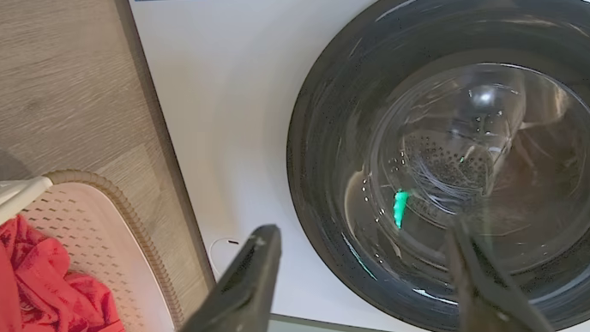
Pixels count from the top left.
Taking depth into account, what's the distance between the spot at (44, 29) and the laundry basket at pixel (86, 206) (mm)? Just about 220 mm.
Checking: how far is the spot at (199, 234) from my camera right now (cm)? I'd say 78.2 cm.
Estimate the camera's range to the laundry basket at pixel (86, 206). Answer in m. Its depth is about 0.439 m.
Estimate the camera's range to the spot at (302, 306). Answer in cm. Depth: 73.0 cm.
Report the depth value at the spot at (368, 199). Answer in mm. About 556 mm from the camera.
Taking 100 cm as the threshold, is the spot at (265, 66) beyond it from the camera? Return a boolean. false
